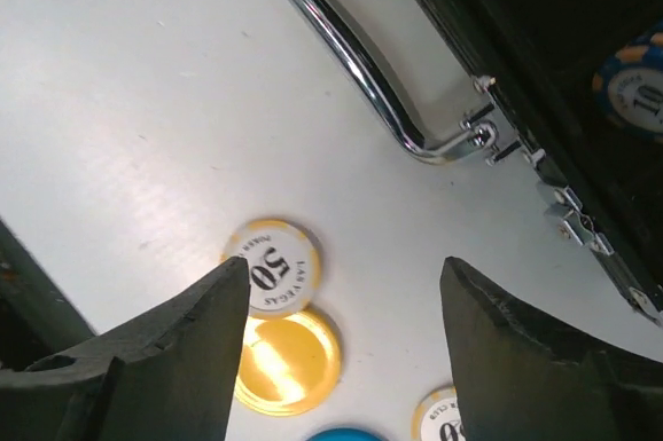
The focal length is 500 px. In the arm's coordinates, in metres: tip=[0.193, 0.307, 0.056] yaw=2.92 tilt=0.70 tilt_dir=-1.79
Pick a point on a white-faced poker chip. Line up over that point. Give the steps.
White-faced poker chip: at (277, 249)
Going straight down, the gripper lands at: (346, 227)
Offset right in the image ≈ -0.028 m
Offset up in the image ≈ -0.008 m
Image right, in the arm's axes = (cos(yaw), sin(yaw)) = (cos(2.92), sin(2.92)) = (-0.976, 0.220)
Image up, in the arm's axes = (-sin(yaw), cos(yaw)) = (-0.220, -0.976)
Move = offset right * image right + offset up * image up = -0.028 * (-0.976, 0.220) + (-0.008) * (-0.220, -0.976) = (0.029, 0.002) m
New position = tip + move = (0.193, 0.307) + (0.029, 0.002) = (0.222, 0.309) m
Distance to move = sqrt(0.029^2 + 0.002^2) = 0.029 m
Lined up already (within 0.02 m)? 0.029 >= 0.02, so no
